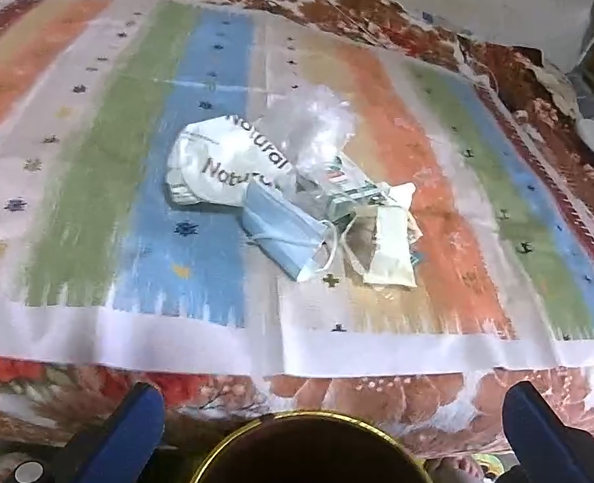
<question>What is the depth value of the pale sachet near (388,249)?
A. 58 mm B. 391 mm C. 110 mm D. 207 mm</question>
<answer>B. 391 mm</answer>
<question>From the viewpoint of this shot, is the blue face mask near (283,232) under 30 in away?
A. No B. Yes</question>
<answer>B. Yes</answer>
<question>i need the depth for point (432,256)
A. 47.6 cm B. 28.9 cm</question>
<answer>A. 47.6 cm</answer>
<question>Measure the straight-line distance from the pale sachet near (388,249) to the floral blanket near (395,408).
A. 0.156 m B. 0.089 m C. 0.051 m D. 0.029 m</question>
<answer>A. 0.156 m</answer>
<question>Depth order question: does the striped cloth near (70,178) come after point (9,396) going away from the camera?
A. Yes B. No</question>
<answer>A. Yes</answer>
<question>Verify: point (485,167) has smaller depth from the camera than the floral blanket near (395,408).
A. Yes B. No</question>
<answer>B. No</answer>
